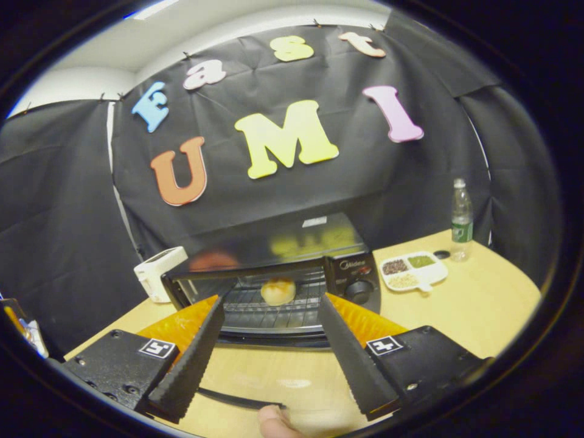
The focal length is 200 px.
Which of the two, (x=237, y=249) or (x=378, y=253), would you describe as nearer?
(x=237, y=249)

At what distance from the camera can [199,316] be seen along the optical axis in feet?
0.34

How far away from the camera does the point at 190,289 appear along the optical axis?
0.949 feet

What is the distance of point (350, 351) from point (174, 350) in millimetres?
87

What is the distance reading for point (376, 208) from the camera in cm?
66.9

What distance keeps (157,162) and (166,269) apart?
23.04 inches

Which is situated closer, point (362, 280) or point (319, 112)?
point (362, 280)

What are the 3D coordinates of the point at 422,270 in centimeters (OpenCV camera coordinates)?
(32.7, 13.8, 38.3)

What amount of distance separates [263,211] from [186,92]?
802mm

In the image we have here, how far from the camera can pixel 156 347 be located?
53 mm

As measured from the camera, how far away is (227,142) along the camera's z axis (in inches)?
27.55

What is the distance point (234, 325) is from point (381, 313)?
288mm

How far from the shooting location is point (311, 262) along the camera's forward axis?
8.84 inches

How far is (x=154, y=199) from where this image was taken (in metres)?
0.76

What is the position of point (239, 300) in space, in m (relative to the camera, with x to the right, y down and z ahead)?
(-0.113, 0.208, 0.388)

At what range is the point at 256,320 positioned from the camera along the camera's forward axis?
32.1 cm

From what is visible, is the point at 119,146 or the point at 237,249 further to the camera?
the point at 119,146

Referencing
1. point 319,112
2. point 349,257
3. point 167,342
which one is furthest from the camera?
point 319,112

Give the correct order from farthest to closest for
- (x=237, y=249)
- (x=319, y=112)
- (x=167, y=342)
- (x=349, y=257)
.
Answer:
1. (x=319, y=112)
2. (x=237, y=249)
3. (x=349, y=257)
4. (x=167, y=342)

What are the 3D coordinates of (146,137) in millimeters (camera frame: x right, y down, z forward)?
(-735, -495, 711)

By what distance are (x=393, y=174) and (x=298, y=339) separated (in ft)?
2.17

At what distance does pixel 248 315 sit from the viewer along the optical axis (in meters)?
0.34

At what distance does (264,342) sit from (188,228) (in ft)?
2.21
